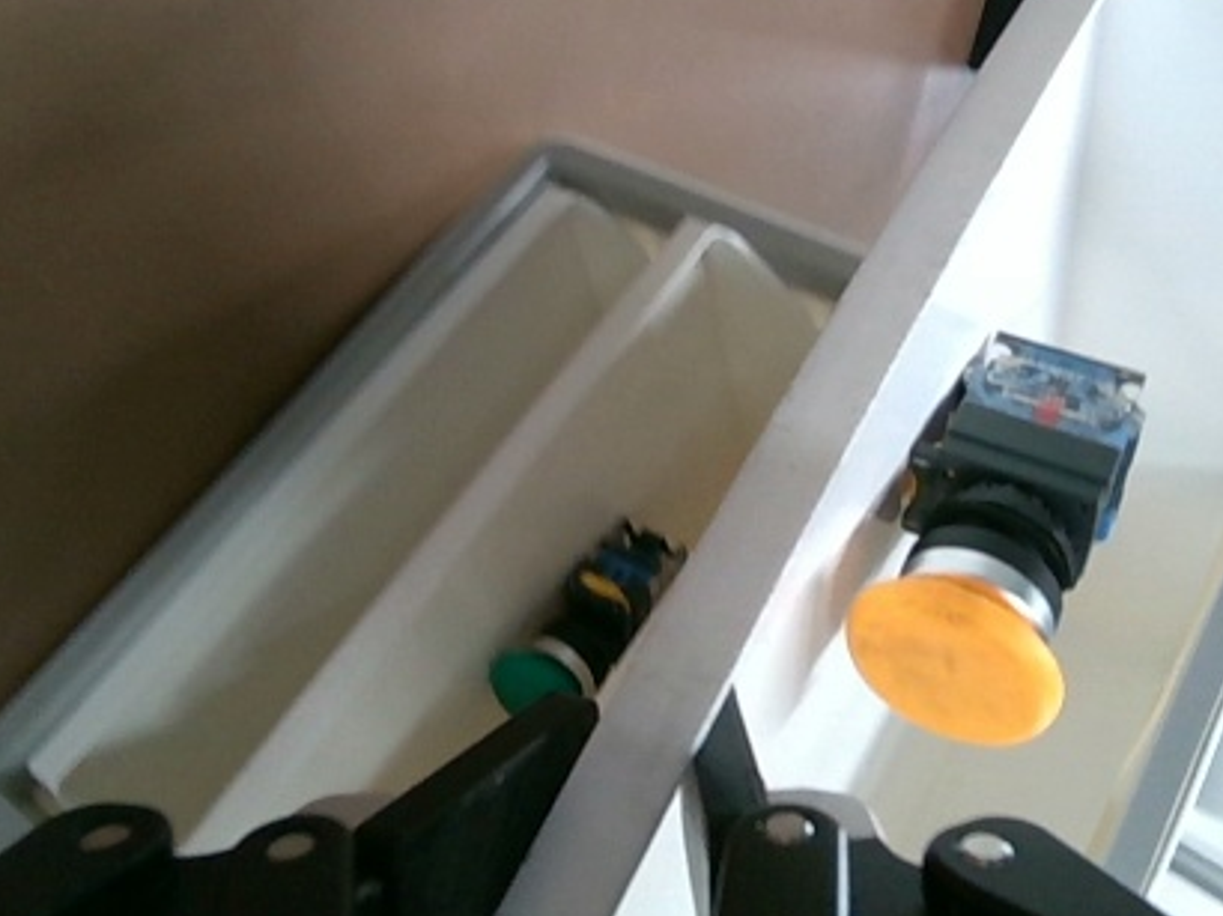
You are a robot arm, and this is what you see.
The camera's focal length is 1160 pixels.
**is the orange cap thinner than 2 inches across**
yes

